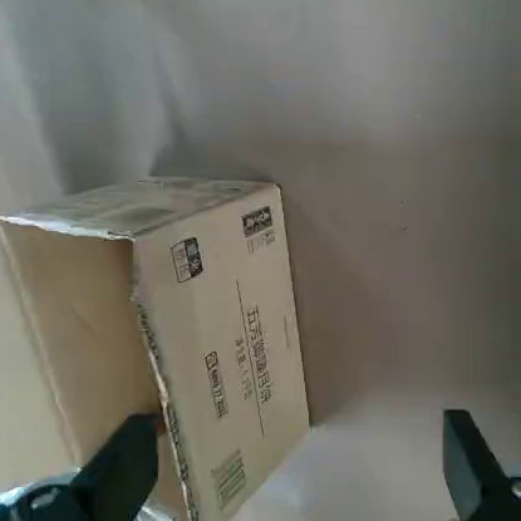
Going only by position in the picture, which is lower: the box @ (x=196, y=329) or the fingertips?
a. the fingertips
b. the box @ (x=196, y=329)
a
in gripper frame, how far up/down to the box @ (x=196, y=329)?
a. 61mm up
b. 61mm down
b
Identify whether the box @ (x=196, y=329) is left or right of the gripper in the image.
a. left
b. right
a
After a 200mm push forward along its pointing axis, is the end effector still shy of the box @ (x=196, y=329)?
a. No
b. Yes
b
